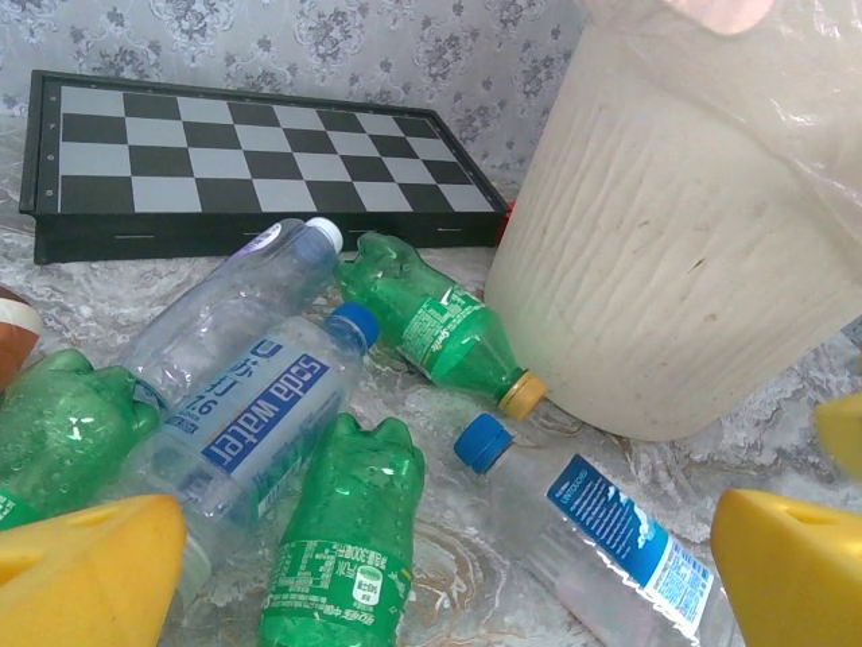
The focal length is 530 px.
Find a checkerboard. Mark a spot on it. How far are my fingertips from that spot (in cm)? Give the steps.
Where the fingertips would meet: at (444, 523), depth ≈ 9.3 cm
Checkerboard: at (127, 151), depth ≈ 37.2 cm
Forward = object depth − fingertip depth = 37.2 − 9.3 = 27.9 cm
Right of the fingertips ≈ -22.2 cm
Down from the fingertips ≈ -15.8 cm
Straight-line distance = √(forward² + right² + down²) = √(27.9² + (-22.2)² + (-15.8)²) = 39.0 cm
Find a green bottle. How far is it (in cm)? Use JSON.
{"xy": [342, 576], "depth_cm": 20.3}
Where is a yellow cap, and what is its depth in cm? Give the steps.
Location: (521, 398)
Opposite edges: (508, 414), (539, 379)
Size in pixels = √((539 − 508)² + (414 − 379)²) = 47 px
Physical size ≈ 2.9 cm
Depth = focal length × physical size / size in pixels = 530 × 2.9 / 47 = 32.7 cm
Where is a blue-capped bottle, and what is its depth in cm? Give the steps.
Location: (225, 454)
Opposite edges: (198, 392), (293, 473)
Size in pixels = √((293 − 198)² + (473 − 392)²) = 125 px
Physical size ≈ 5.8 cm
Depth = focal length × physical size / size in pixels = 530 × 5.8 / 125 = 24.6 cm
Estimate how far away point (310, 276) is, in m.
0.342
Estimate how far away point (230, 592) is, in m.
0.241
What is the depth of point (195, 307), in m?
0.281
